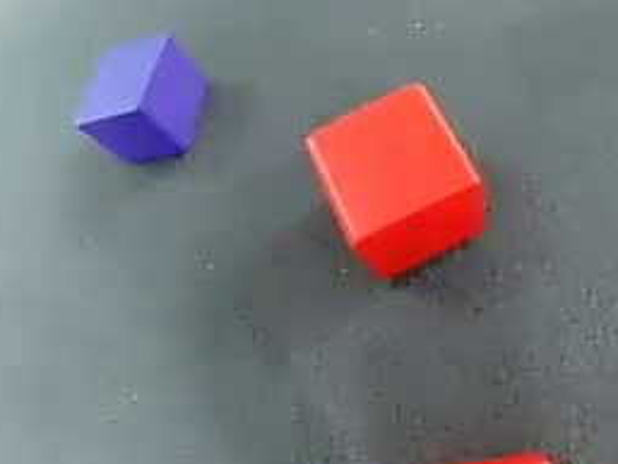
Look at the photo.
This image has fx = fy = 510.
Operator: How far back from the lens is the spot at pixel column 46, row 236 in inches? A rough figure will do.
Robot: approximately 7 in
Operator: Let me check the distance from the spot at pixel column 342, row 56 to the spot at pixel column 342, row 457. Answer in inches. A rough figure will do.
Robot: approximately 5 in
Operator: Estimate the distance between the camera and the spot at pixel column 393, row 54. Answer in inches. A rough figure will do.
Robot: approximately 6 in
Operator: Determine the distance from the spot at pixel column 393, row 54 to the spot at pixel column 417, row 405. Answer in inches. A rough figure will do.
Robot: approximately 4 in
Operator: Identify whichever of the spot at pixel column 220, row 337 and the spot at pixel column 342, row 457 lies farther from the camera.
Robot: the spot at pixel column 220, row 337
Operator: What's the distance from my viewpoint to the spot at pixel column 342, row 56 in inches? A rough figure will do.
Robot: approximately 6 in
Operator: Which is closer to the camera if you compare the spot at pixel column 417, row 405 and the spot at pixel column 280, row 308?
Robot: the spot at pixel column 417, row 405
